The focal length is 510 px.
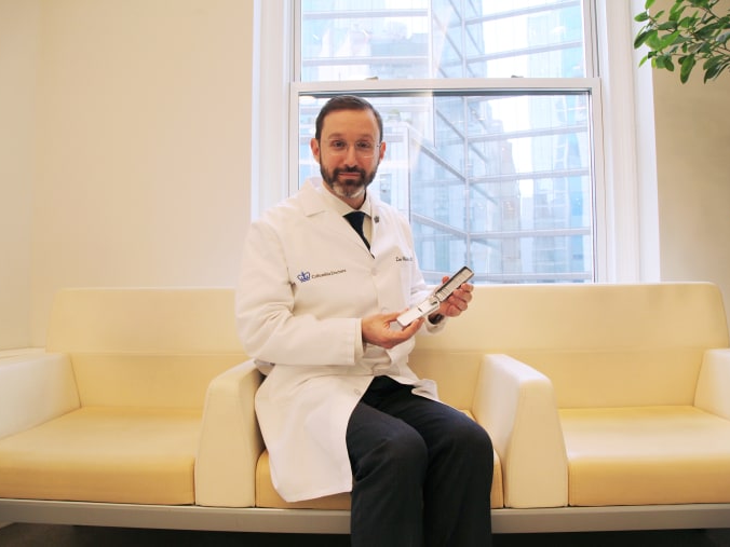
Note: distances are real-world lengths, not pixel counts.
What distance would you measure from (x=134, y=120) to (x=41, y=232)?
2.34 feet

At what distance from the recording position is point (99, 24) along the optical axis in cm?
253

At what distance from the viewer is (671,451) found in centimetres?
145

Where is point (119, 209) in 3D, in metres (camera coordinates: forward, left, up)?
(2.47, 1.20, 0.31)

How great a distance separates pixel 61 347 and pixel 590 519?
1.95 metres

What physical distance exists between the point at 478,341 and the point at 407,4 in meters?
1.98

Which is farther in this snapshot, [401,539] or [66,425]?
[66,425]

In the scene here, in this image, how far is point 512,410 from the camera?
4.71ft

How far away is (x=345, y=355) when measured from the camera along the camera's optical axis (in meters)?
1.40

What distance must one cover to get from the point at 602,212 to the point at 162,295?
2.24 meters

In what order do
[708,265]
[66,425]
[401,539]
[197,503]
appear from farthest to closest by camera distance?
[708,265]
[66,425]
[197,503]
[401,539]

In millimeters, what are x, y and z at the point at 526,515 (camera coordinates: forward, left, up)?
(1391, -438, -658)

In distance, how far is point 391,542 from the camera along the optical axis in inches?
45.9

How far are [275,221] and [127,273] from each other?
123 cm

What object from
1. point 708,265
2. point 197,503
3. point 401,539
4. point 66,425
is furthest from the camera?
point 708,265

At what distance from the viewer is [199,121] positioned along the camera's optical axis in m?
2.50

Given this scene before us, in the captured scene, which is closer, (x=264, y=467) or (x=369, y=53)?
(x=264, y=467)

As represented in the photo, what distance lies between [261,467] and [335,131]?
40.2 inches

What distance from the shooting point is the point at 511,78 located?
2.73 meters

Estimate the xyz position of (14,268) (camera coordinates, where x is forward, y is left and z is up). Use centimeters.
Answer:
(237, 164, 3)

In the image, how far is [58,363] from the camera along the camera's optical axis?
1.92 metres

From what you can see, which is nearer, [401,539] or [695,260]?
[401,539]

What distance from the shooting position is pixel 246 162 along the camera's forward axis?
2486mm
